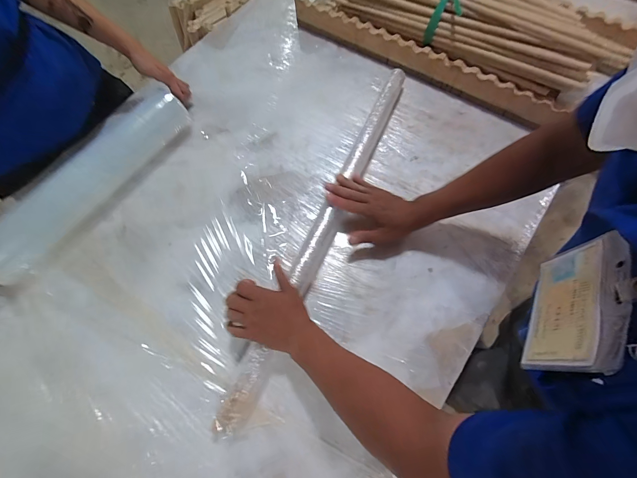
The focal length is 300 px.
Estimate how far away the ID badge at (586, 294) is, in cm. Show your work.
Edge pixels: (611, 230), (581, 373)
Actual size ~ 10.4 cm
Apparent size = sqrt((611 - 581)**2 + (373 - 230)**2) = 146 px
Depth = focal length * actual size / apparent size = 300 * 10.4 / 146 = 21.4 cm
